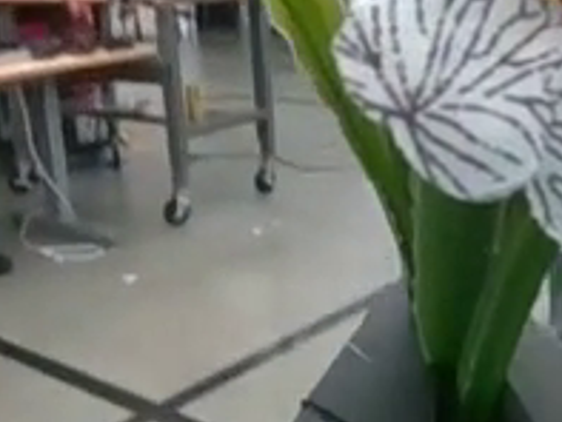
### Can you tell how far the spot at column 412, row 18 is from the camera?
roughly 6.7 centimeters

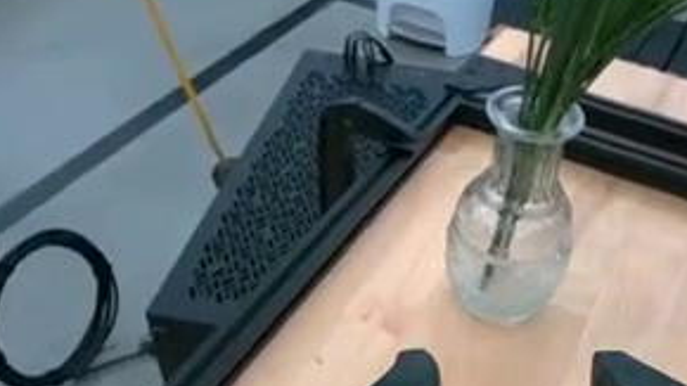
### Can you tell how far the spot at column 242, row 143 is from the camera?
roughly 228.2 centimeters

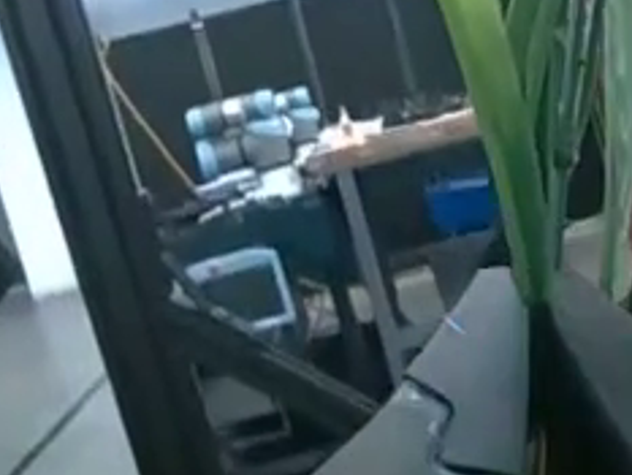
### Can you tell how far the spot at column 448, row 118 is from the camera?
roughly 239.6 centimeters

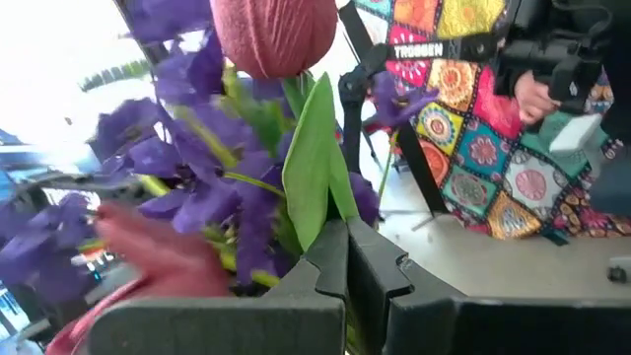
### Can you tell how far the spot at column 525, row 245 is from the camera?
roughly 179.2 centimeters

